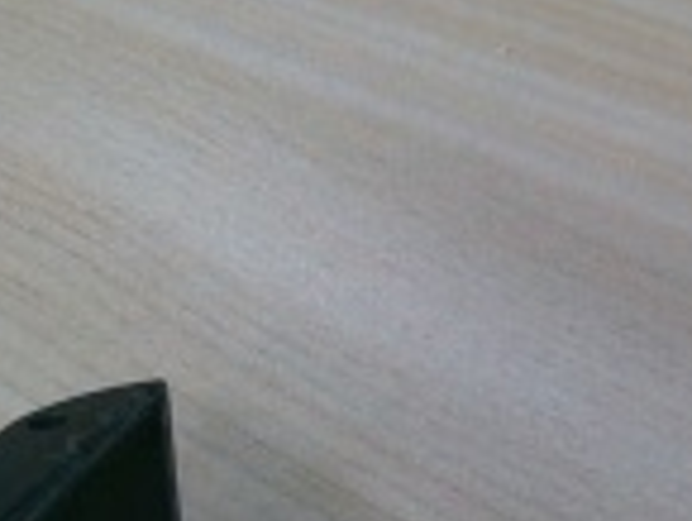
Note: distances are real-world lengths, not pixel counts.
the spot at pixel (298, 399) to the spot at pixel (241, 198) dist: 28 mm
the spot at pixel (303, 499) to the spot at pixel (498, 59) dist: 61 mm
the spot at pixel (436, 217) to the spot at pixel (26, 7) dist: 65 mm
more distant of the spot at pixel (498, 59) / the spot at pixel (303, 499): The spot at pixel (498, 59)
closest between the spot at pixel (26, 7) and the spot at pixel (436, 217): The spot at pixel (436, 217)
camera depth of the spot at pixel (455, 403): 109 mm
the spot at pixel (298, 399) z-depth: 113 mm
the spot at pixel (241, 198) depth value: 128 mm
